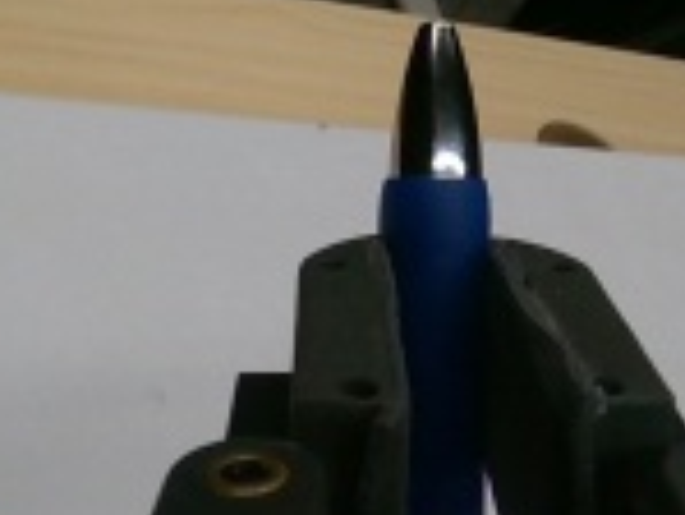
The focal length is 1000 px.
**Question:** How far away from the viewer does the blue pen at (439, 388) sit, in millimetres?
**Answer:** 102 millimetres

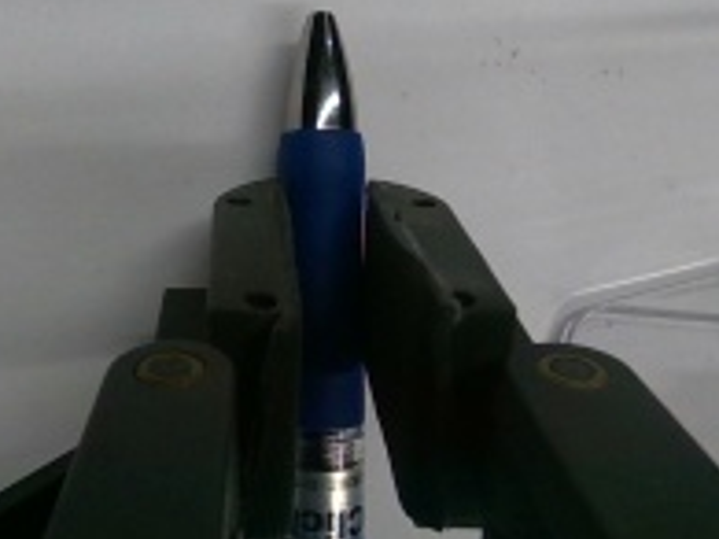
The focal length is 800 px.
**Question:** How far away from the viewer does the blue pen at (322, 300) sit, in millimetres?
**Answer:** 92 millimetres

